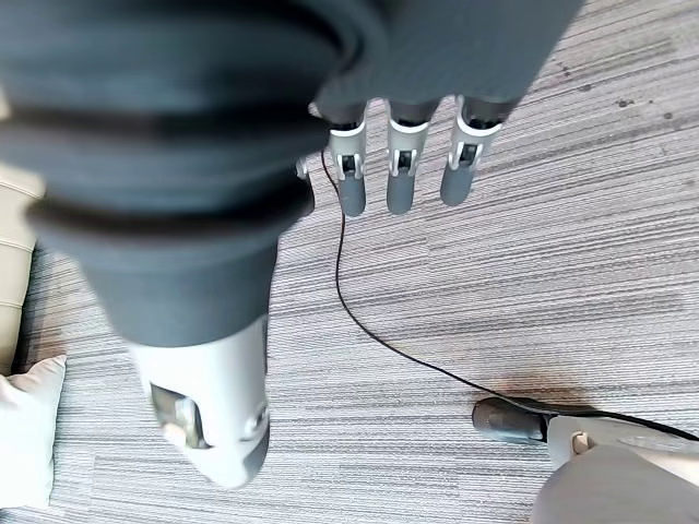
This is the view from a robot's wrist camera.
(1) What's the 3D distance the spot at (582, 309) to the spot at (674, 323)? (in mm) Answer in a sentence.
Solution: It's about 114 mm.
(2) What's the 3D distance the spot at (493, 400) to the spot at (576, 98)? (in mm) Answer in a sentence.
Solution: It's about 537 mm.
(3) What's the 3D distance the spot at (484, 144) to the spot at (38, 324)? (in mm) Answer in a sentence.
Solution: It's about 1482 mm.
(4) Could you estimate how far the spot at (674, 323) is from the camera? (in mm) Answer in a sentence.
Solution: The spot at (674, 323) sits about 503 mm away.
